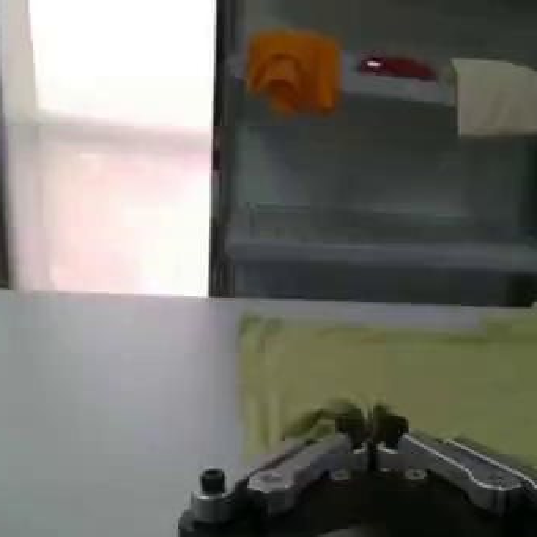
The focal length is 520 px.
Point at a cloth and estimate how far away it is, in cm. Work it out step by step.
Pixel: (292, 65)
Edges: (246, 71), (337, 71)
Apparent span = 337 − 246 = 91 px
Real span ≈ 18.4 cm
Distance from the camera = focal length × real span / apparent span = 520 × 18.4 / 91 = 105.1 cm
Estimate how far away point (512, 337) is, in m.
0.576
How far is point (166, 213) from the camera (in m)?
1.648
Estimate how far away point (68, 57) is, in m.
1.500
